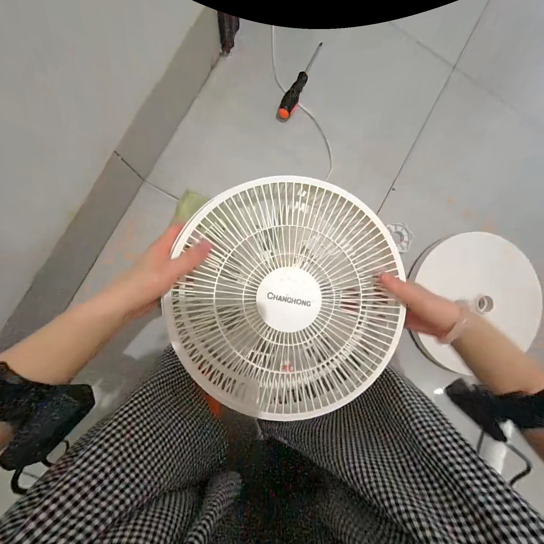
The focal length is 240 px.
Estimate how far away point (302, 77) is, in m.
0.504
